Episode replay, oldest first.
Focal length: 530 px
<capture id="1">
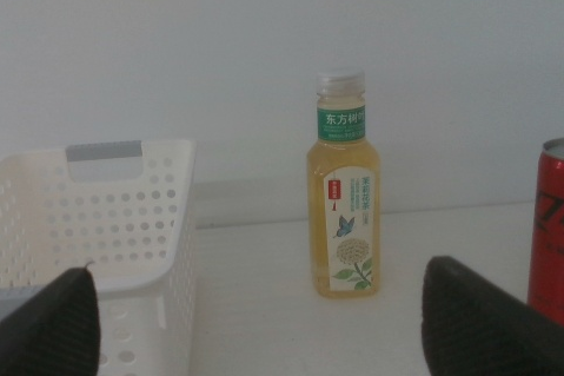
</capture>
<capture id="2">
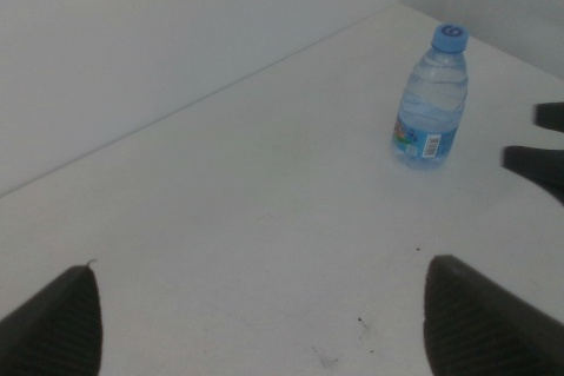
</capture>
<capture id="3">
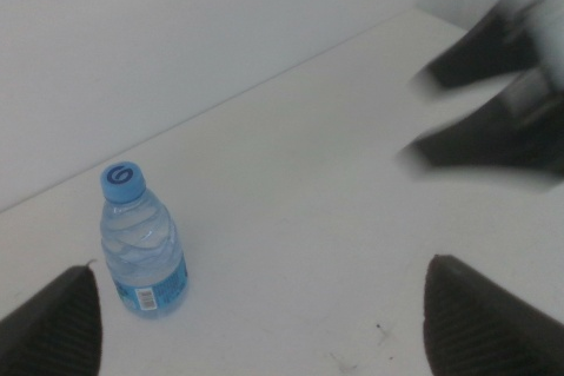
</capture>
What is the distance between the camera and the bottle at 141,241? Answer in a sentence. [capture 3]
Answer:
It's roughly 0.424 m from the lens.
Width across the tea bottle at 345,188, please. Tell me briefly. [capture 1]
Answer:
0.060 m, roughly.
